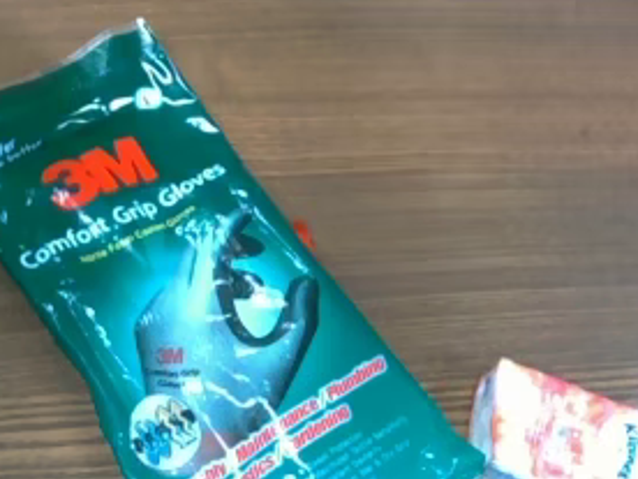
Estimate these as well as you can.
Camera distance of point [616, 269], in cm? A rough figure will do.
Close to 44 cm.

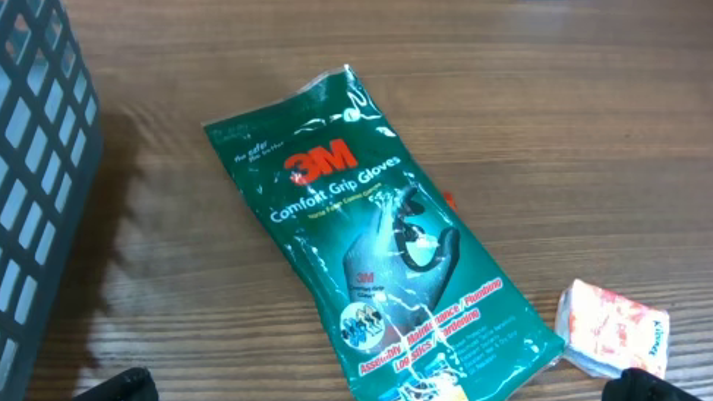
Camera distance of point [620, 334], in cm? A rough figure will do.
Close to 31 cm.

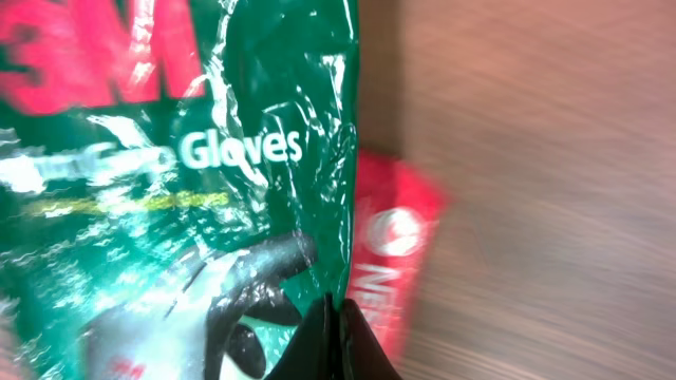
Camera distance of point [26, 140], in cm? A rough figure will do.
Close to 11 cm.

